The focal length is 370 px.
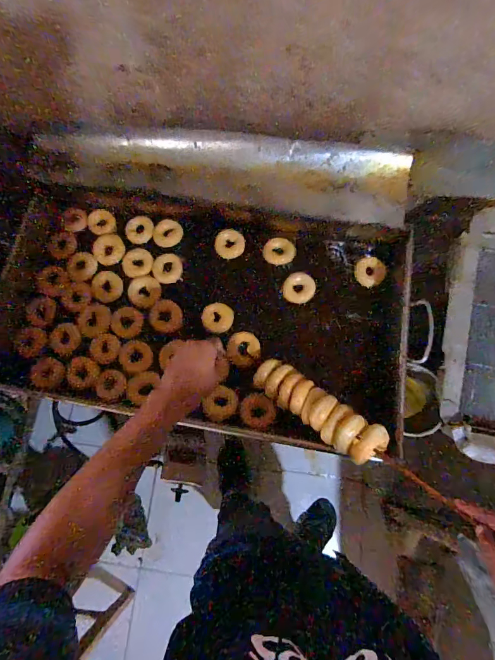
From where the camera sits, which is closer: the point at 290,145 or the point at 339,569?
the point at 290,145

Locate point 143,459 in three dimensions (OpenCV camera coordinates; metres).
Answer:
(-0.243, 0.300, 0.856)

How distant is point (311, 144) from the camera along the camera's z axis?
76.6 centimetres

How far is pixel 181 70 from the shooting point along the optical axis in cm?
70.2

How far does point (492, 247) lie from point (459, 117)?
292 millimetres

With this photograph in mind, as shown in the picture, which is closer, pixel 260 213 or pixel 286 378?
pixel 286 378

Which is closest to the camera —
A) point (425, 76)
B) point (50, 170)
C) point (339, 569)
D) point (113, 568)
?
point (425, 76)

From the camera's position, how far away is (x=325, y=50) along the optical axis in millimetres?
658

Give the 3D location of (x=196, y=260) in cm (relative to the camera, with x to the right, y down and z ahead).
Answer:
(-12.3, -16.7, 87.6)

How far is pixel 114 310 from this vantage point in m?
0.849

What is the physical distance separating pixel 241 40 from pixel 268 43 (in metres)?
0.052

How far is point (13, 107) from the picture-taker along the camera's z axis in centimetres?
69.5

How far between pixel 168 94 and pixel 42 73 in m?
0.234

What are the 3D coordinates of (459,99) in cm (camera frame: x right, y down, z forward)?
(39.6, -43.2, 69.9)

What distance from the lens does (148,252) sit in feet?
2.861

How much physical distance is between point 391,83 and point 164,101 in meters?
0.440

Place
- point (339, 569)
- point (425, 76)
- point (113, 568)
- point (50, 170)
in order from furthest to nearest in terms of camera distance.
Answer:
point (113, 568) > point (339, 569) > point (50, 170) > point (425, 76)

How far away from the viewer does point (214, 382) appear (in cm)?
81.4

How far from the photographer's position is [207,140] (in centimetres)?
78.3

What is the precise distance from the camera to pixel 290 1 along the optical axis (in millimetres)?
610

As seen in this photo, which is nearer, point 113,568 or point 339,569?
point 339,569

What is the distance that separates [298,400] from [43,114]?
2.490 feet

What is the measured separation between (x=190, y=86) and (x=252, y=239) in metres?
0.332
